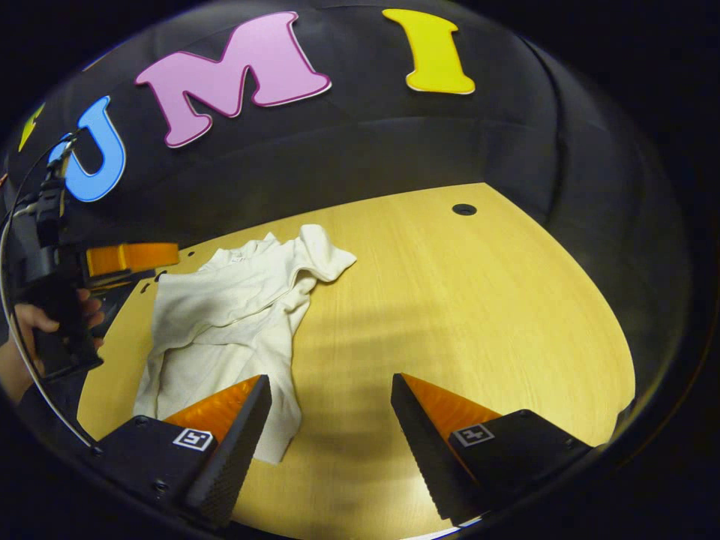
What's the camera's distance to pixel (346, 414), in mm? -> 220
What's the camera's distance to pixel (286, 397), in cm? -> 22.8
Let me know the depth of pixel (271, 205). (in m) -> 0.581
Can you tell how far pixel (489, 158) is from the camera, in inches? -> 20.5
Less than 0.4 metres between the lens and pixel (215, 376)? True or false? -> True.
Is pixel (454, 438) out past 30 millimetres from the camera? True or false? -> True.
